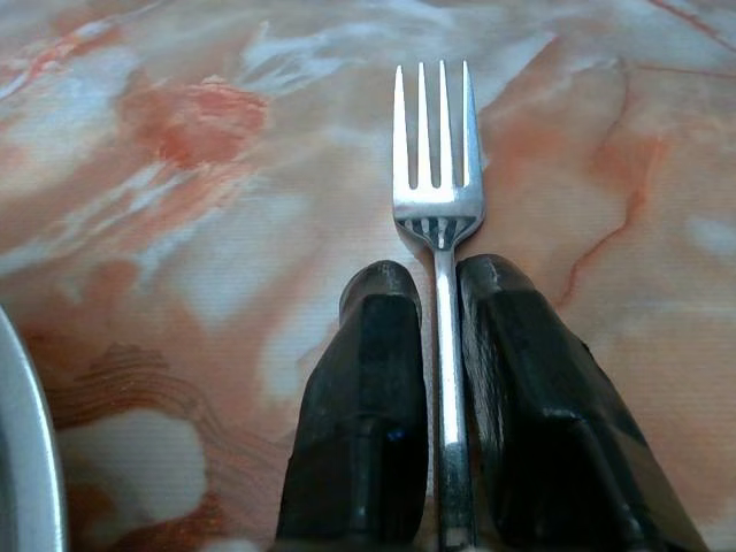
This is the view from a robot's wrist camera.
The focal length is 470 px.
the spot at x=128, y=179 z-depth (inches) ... 5.1
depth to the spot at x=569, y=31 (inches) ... 6.3
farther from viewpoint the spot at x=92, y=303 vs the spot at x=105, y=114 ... spot at x=105, y=114
